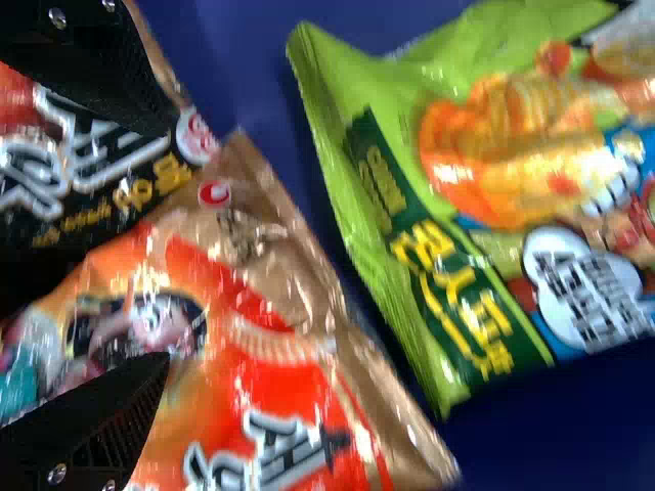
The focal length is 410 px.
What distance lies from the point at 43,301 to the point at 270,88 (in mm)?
140

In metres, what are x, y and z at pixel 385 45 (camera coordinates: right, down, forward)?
(0.025, -0.094, 0.190)

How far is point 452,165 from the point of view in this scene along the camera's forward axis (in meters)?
0.133

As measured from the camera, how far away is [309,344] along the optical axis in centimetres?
15.0

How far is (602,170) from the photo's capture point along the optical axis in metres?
0.125

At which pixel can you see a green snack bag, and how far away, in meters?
[512,195], 0.132 meters

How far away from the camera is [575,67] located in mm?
141

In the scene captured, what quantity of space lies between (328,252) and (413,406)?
8.6cm

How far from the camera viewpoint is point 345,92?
15.3 cm

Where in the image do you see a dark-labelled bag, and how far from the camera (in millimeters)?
[77,169], 178 millimeters

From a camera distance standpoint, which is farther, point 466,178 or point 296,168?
point 296,168

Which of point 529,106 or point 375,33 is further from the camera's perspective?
point 375,33

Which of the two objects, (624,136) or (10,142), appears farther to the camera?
(10,142)

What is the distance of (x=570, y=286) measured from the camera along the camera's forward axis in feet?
0.464

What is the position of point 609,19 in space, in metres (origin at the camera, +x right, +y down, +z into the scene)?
(0.098, -0.080, 0.142)

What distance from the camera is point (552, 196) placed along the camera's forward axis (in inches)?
5.12

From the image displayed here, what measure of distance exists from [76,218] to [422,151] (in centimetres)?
16.0

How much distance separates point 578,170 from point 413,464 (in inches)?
4.57

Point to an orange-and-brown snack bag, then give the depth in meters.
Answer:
(277, 349), 0.150 meters

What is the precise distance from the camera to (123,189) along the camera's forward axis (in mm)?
185
